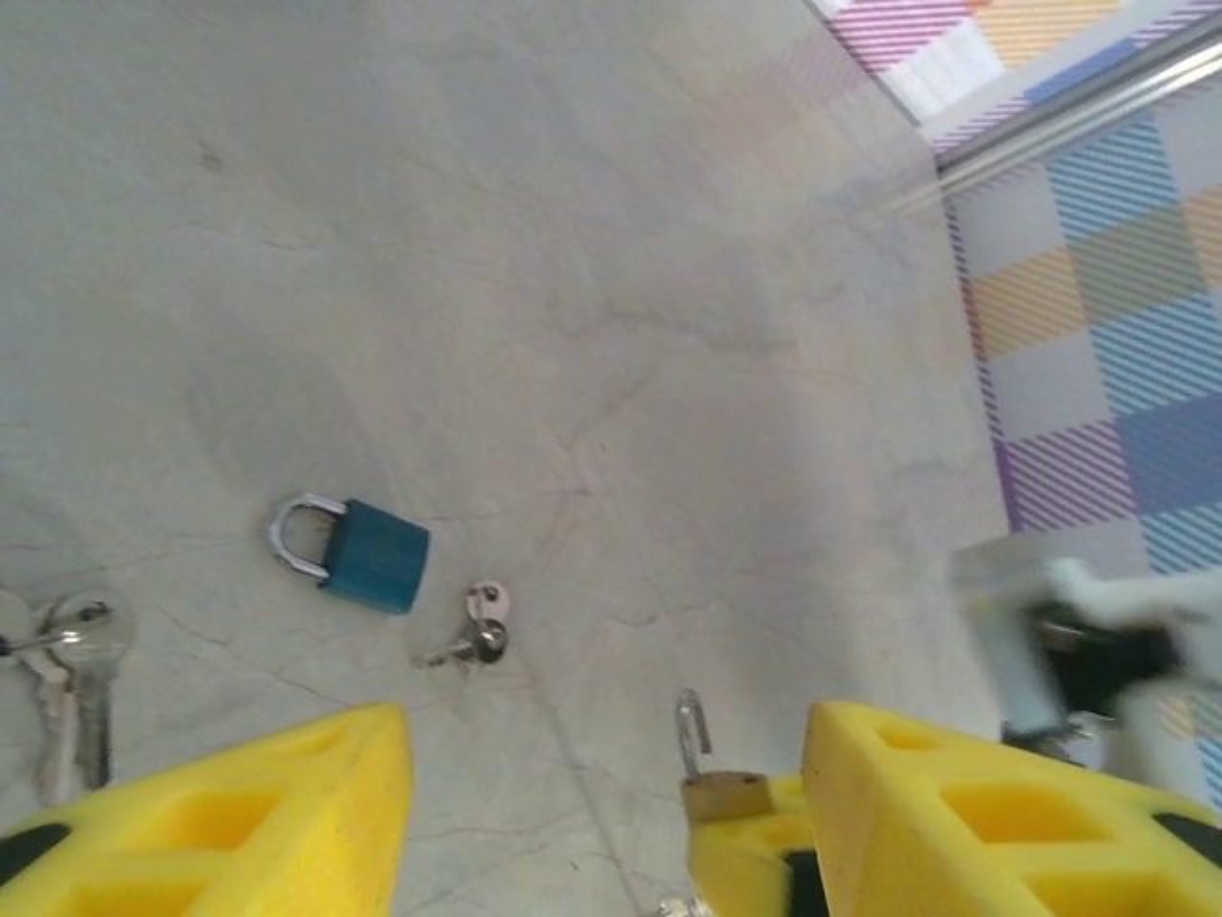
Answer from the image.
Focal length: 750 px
The blue padlock at (375, 554) measures 24 millimetres across.
The length of the blue padlock at (375, 554) is about 40 millimetres.
Depth comparison of the blue padlock at (375, 554) and the key at (96, 625): the farther is the blue padlock.
